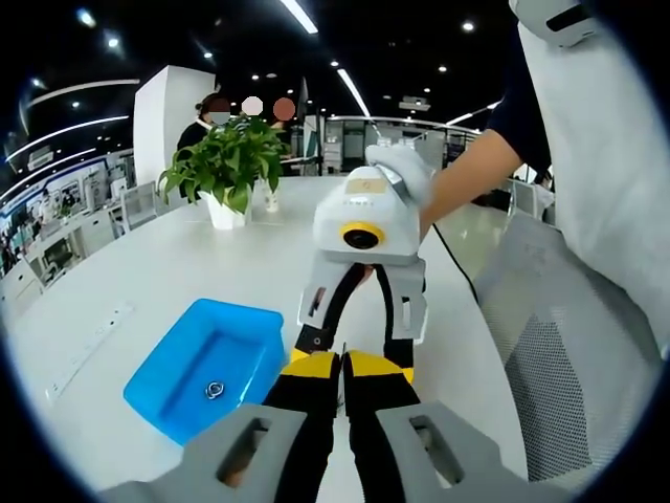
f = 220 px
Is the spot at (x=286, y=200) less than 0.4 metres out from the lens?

No.

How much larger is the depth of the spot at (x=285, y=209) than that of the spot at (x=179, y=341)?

0.604 metres.

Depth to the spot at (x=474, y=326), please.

0.258 metres.

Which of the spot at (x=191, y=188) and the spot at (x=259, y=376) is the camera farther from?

The spot at (x=191, y=188).

